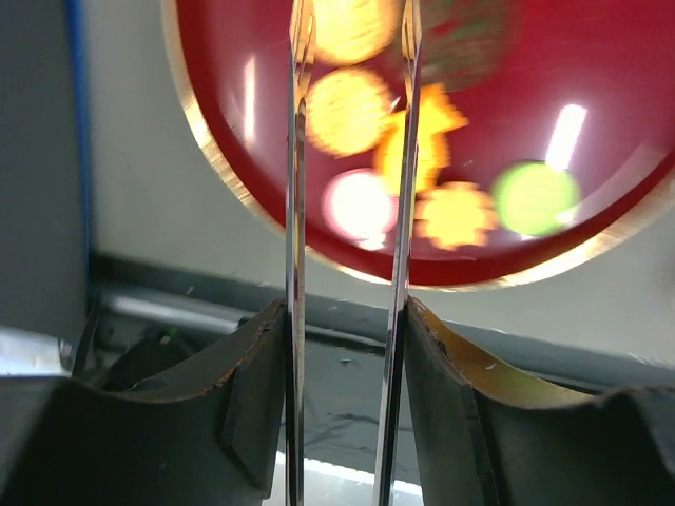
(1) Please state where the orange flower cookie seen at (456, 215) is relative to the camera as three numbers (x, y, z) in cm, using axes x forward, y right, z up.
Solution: (24.7, 6.8, 2.3)
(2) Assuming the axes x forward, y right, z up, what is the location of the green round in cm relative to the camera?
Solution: (24.1, 11.2, 3.6)
